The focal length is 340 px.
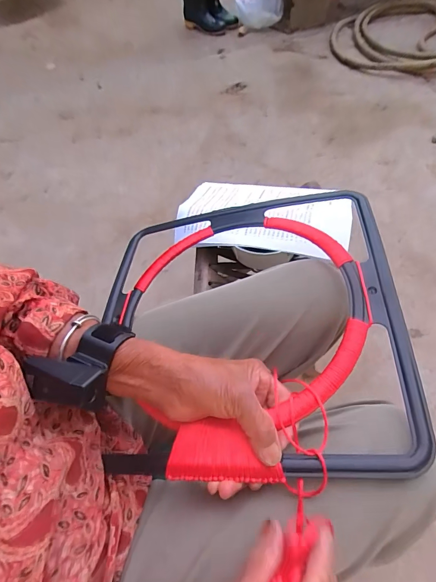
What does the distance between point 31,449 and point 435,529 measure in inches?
26.50

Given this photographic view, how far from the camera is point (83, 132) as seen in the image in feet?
4.40

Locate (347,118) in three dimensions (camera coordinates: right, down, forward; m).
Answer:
(0.461, -0.610, 1.193)

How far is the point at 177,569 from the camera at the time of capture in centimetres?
26.5

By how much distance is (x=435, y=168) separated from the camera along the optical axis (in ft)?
3.44

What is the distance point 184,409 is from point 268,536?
10.9cm

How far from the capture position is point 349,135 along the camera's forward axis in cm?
116.4

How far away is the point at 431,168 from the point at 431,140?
12.9cm

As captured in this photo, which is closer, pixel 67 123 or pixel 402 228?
pixel 402 228

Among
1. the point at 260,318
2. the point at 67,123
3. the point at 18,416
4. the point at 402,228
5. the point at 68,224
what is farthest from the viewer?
the point at 67,123

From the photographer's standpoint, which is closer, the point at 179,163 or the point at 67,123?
the point at 179,163

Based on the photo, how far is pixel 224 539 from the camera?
0.26 meters

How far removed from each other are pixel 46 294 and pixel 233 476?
23.6 centimetres

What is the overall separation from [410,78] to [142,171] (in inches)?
43.16

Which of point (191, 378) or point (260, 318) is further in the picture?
point (260, 318)

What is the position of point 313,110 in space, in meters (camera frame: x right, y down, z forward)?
(0.341, -0.643, 1.207)

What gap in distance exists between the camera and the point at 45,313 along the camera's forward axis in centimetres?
31.3

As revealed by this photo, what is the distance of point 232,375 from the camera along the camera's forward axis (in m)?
0.28

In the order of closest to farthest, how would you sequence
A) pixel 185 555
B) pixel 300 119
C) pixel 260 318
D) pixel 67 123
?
1. pixel 185 555
2. pixel 260 318
3. pixel 300 119
4. pixel 67 123

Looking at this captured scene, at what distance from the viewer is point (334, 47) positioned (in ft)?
4.76

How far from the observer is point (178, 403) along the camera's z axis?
28.4cm

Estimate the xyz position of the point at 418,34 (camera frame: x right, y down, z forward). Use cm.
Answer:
(93.7, -119.5, 156.5)

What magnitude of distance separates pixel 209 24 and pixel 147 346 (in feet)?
6.89
